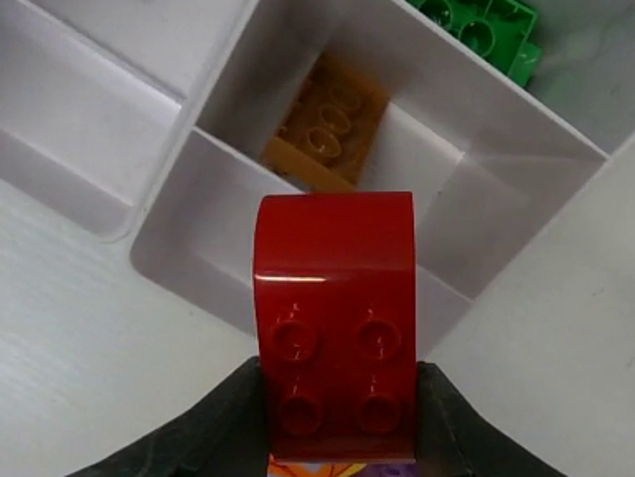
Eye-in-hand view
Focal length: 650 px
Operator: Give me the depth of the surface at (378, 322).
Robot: About 12.5 centimetres.
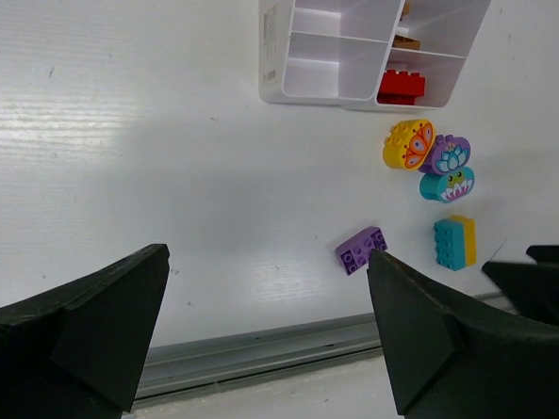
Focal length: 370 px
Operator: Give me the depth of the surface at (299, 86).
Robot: About 39.4 centimetres.
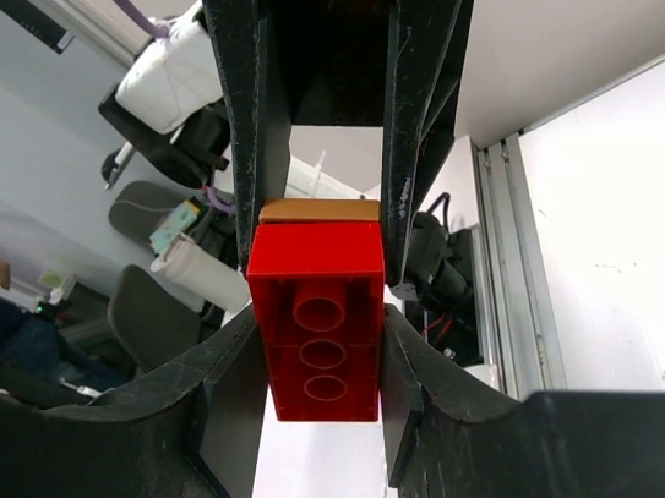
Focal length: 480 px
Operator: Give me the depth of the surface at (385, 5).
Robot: About 15.4 centimetres.
